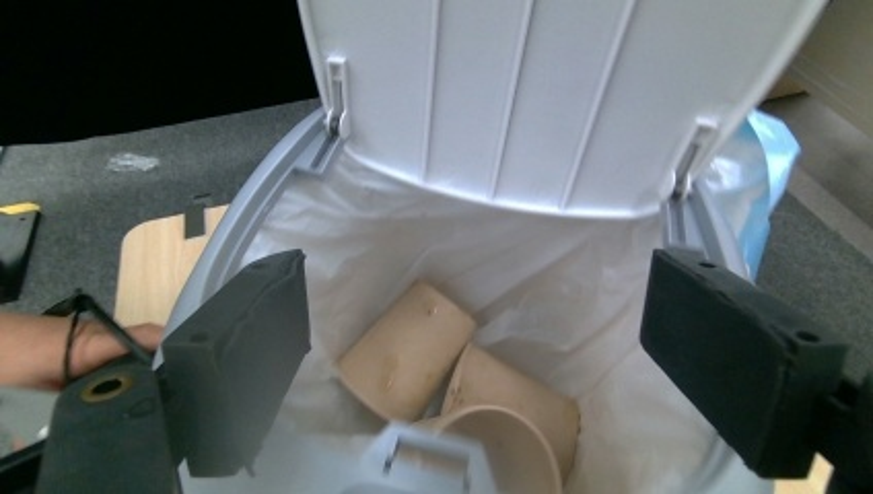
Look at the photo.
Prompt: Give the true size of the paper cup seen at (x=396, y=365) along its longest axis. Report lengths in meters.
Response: 0.084

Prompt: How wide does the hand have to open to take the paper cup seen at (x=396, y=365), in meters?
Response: 0.056

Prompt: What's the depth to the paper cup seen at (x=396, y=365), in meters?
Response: 0.280

